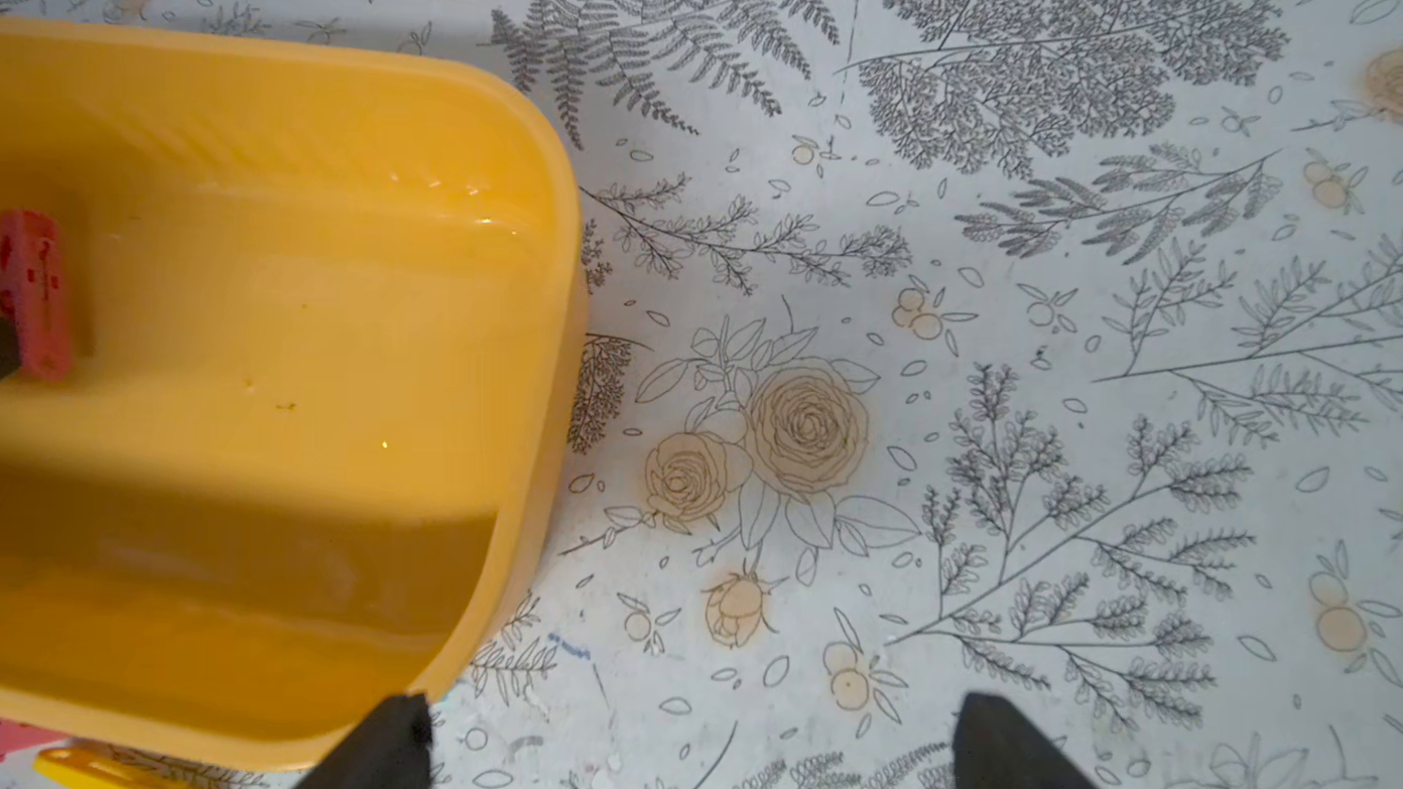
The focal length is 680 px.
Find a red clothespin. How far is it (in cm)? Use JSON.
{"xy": [19, 289], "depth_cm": 23.0}
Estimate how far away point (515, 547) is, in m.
0.159
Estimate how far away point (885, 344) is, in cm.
22.5
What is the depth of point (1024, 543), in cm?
20.6
